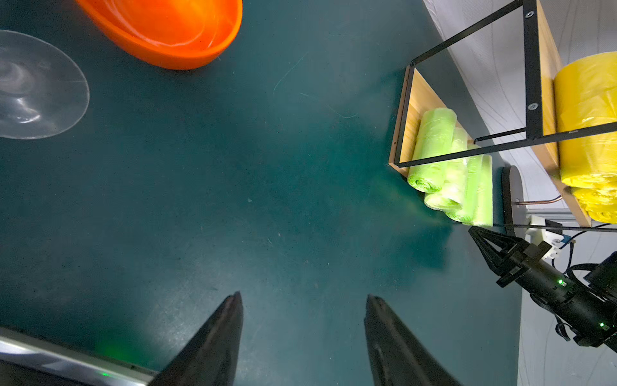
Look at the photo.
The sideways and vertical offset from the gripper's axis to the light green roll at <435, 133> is 21.0 cm to the right and 0.3 cm up.
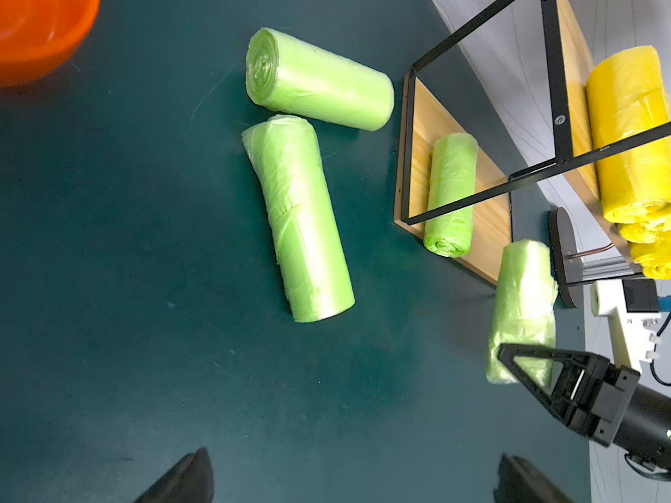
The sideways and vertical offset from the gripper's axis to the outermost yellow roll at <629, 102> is 22.4 cm to the right and 9.2 cm up.
